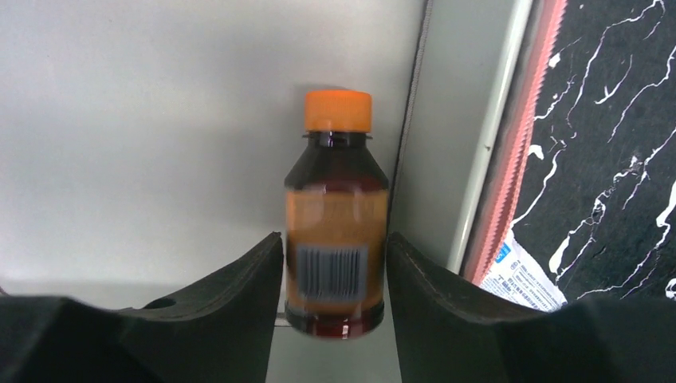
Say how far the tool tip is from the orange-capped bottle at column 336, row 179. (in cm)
approx 4cm
